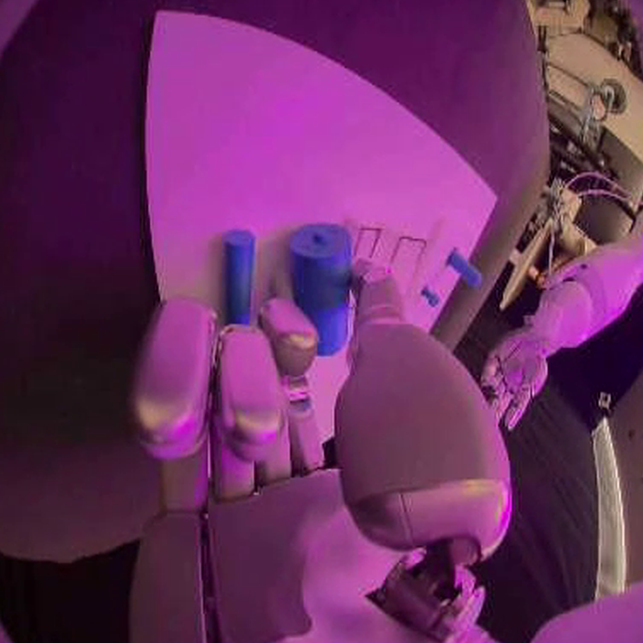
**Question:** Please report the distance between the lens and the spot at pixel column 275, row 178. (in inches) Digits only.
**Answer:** 4.1

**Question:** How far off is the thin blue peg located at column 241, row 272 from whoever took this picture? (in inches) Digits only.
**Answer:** 4.0

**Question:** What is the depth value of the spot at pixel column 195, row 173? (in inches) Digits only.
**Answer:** 3.2

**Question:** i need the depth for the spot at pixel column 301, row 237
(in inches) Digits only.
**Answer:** 4.7

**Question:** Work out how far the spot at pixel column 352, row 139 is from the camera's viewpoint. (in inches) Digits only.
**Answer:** 4.5

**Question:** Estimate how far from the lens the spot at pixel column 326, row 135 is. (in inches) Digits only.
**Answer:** 4.1

